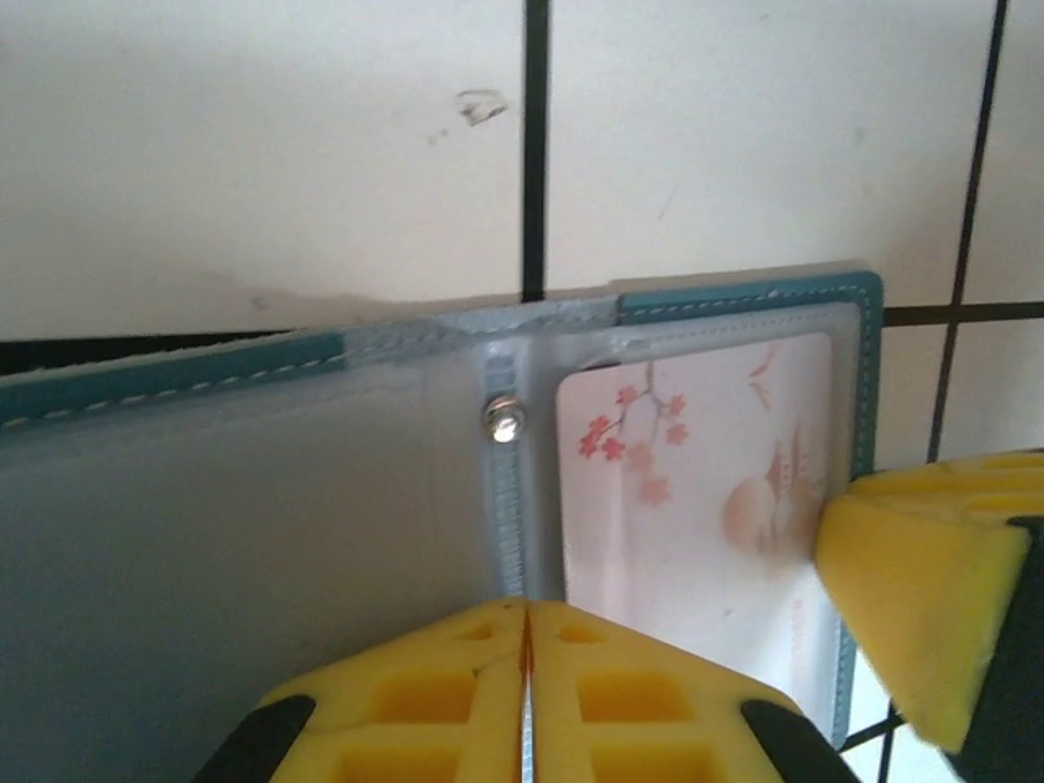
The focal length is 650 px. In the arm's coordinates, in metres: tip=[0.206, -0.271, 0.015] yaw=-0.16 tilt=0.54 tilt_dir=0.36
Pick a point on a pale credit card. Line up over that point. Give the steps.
Pale credit card: at (702, 491)
Where the gripper would land: (505, 606)
Gap right in the image: about 0.037 m
Gap up in the image: about 0.013 m
Image right, in the arm's axes = (cos(yaw), sin(yaw)) = (cos(-0.16), sin(-0.16)) = (0.987, -0.159)
Image up, in the arm's axes = (-sin(yaw), cos(yaw)) = (0.159, 0.987)
Move = gap right * image right + gap up * image up = 0.037 * (0.987, -0.159) + 0.013 * (0.159, 0.987) = (0.039, 0.007) m
Target = tip + move = (0.206, -0.271) + (0.039, 0.007) = (0.245, -0.264) m
Length of the move = sqrt(0.039^2 + 0.007^2) = 0.040 m
Lined up to begin with (within 0.02 m)? 0.040 >= 0.02, so no
